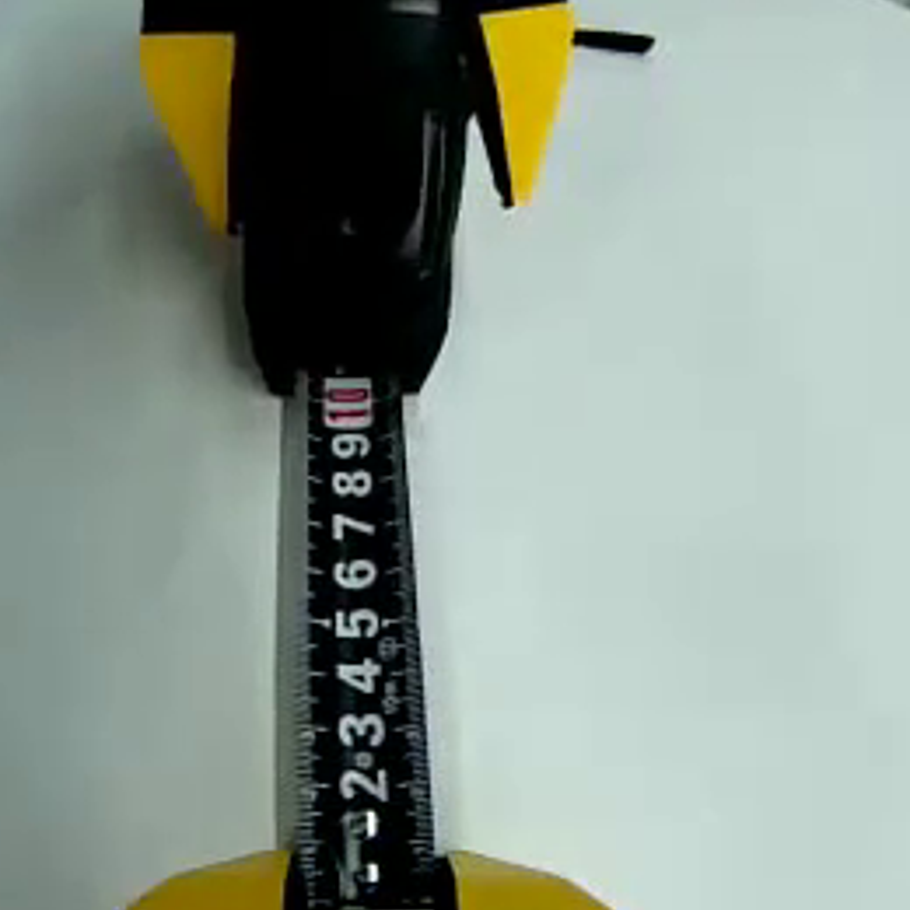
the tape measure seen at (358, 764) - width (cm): 2.0
